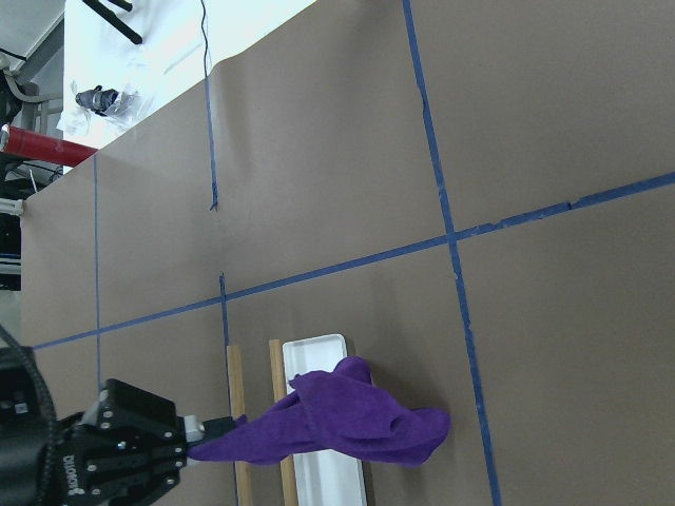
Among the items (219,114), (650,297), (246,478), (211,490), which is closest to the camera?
(650,297)

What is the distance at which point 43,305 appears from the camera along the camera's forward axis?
1.20 metres

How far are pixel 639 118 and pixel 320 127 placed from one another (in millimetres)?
397

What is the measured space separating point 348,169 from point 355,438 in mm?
357

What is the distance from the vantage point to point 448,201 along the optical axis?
56.5 centimetres

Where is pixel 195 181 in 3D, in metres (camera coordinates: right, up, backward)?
(-0.255, 0.124, -0.869)

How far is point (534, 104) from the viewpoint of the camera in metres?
0.52

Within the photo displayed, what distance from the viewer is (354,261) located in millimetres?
639

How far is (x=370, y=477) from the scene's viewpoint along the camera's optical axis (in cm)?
59.1

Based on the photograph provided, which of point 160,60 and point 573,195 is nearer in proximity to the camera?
point 573,195

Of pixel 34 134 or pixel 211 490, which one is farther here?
pixel 34 134

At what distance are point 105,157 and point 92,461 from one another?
2.907 ft

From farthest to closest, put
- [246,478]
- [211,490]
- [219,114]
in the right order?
[219,114], [211,490], [246,478]

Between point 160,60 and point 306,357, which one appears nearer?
point 306,357

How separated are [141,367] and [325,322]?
0.45 m

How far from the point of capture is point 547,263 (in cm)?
49.2

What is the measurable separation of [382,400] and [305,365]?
0.23 m

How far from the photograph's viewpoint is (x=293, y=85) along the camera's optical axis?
0.74 metres

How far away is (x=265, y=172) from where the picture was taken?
0.76m

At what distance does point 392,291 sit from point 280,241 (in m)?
0.21

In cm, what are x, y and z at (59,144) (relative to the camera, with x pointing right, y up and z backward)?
(-69.4, 26.5, -120.9)

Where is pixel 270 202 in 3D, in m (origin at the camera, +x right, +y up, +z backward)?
(-0.105, 0.074, -0.747)

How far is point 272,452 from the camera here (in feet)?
1.33
